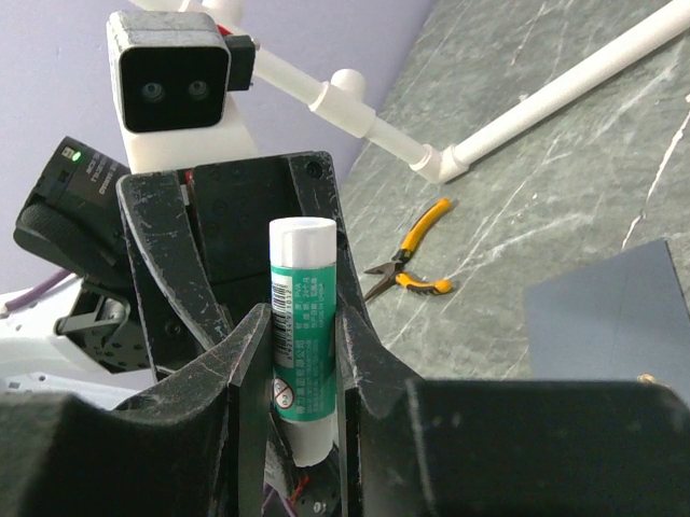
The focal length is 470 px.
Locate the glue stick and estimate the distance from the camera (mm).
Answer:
[303,253], 129 mm

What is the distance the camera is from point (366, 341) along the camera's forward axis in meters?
0.11

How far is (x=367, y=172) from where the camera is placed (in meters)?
0.74

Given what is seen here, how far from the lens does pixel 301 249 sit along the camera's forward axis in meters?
0.13

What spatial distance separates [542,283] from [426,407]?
39.3 cm

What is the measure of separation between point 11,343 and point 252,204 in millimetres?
242

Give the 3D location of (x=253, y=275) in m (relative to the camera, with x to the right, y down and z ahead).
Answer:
(-0.039, 0.007, 0.200)

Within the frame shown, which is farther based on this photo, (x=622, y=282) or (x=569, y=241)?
(x=569, y=241)

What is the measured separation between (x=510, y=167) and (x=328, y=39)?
1.410 feet

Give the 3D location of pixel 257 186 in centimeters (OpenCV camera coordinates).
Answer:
(-3.8, -3.1, 19.9)

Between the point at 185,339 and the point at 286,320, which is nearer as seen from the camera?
the point at 286,320

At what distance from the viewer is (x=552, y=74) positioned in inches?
19.22

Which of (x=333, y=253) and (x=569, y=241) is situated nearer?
(x=333, y=253)

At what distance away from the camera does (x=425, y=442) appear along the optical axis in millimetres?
32

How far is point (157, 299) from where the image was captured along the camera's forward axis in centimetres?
18.1

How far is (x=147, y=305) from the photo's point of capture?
179mm

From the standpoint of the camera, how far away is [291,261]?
130 mm
